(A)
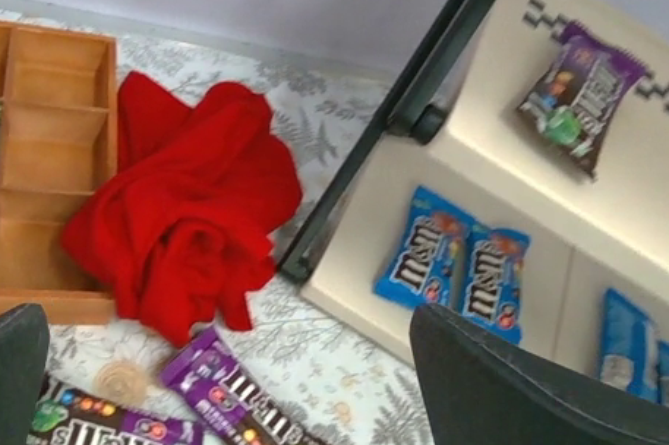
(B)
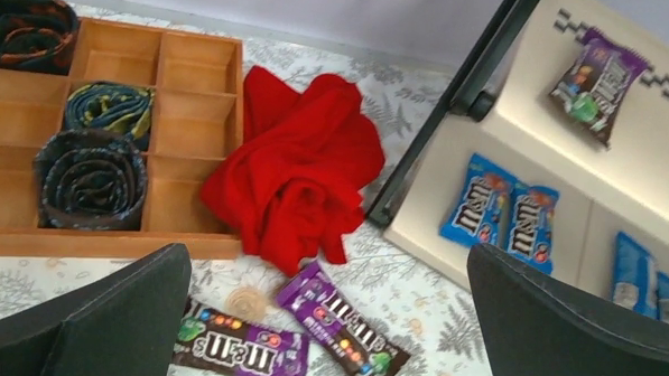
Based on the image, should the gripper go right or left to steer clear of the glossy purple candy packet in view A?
right
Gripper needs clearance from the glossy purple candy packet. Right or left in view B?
right
